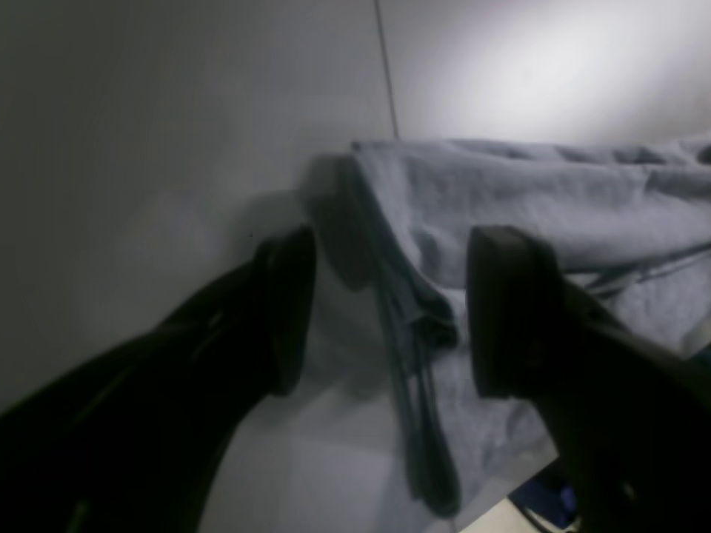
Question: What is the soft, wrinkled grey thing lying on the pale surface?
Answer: It is a piece of grey fabric, possibly a garment.

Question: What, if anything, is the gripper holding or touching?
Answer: Nothing clearly; its jaws are open

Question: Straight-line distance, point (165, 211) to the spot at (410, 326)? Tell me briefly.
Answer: It's about 10.7 cm.

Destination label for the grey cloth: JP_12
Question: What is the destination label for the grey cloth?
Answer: The destination label for the grey cloth is JP_12.

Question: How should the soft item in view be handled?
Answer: Pinch it gently by an edge and lift slowly so that it doesn't bunch up or snag.

